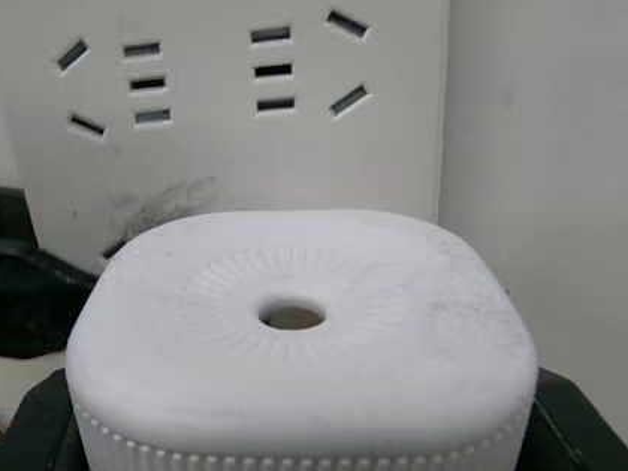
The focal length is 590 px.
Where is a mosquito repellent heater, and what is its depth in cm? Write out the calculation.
Pixel: (301, 385)
Opposite edges: (81, 438), (522, 438)
Size in pixels = 522 - 81 = 441 px
Actual size ≈ 5.0 cm
Distance = focal length * actual size / size in pixels = 590 * 5.0 / 441 = 6.7 cm
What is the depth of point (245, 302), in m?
0.076
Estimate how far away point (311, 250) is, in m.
0.086
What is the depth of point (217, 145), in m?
0.105
